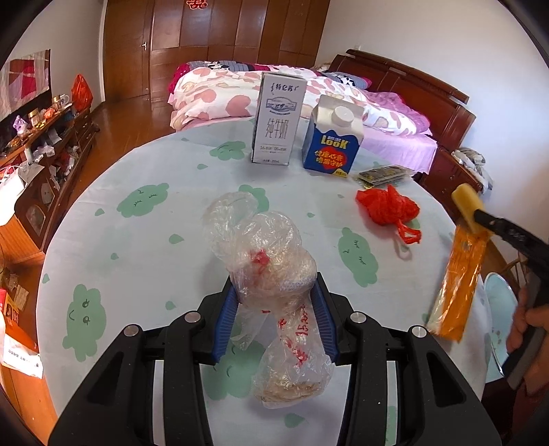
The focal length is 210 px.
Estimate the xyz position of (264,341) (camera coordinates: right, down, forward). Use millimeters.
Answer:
(-7, 83, 136)

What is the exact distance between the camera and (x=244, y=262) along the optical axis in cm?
10.2

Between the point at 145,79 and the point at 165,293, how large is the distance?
11.824ft

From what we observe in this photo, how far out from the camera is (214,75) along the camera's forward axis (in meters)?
0.90

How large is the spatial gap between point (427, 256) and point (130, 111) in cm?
314.3

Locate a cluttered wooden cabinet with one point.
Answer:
[45,154]

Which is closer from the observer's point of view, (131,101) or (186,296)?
(186,296)

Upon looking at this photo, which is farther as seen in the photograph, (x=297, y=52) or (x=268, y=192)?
(x=297, y=52)

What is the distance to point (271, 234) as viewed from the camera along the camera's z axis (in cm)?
11.1

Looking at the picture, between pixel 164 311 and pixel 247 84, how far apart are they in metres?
1.00

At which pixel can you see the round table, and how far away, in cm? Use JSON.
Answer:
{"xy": [137, 240], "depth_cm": 16.8}

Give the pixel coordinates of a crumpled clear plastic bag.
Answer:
(261, 247)

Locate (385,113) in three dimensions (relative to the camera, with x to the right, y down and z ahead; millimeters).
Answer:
(676, -688, 1038)

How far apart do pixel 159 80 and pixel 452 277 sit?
3.42m

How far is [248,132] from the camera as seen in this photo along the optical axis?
0.35m

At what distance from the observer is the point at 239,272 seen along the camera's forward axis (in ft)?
0.33

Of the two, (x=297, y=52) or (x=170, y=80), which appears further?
(x=297, y=52)

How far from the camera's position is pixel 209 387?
4.10 inches

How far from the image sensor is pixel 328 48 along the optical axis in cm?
244.8

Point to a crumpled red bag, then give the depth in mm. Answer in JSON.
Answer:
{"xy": [389, 209], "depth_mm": 215}

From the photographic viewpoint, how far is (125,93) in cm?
222.9

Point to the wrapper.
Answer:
(459, 271)

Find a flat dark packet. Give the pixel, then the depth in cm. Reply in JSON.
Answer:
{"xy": [383, 175], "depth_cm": 30.4}
